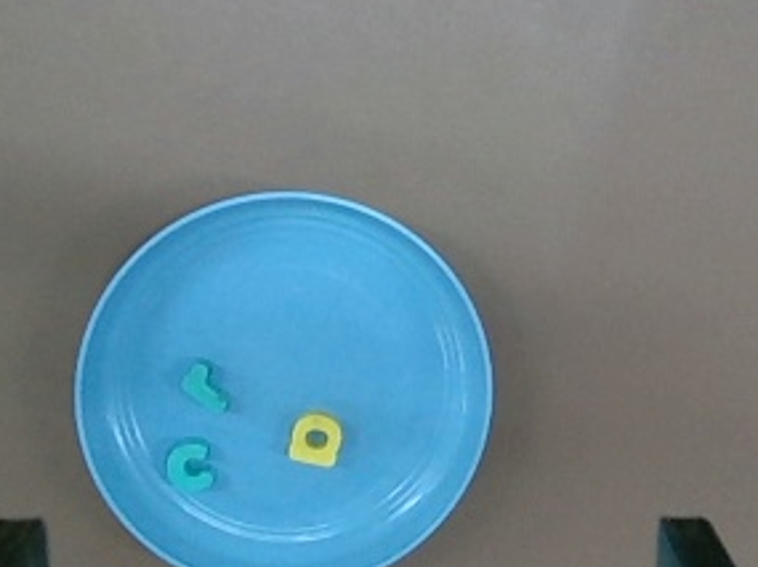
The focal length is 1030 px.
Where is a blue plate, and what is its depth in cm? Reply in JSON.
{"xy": [285, 389], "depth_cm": 51.1}
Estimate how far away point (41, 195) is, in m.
0.498
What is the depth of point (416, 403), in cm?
51.6
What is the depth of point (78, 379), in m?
0.480
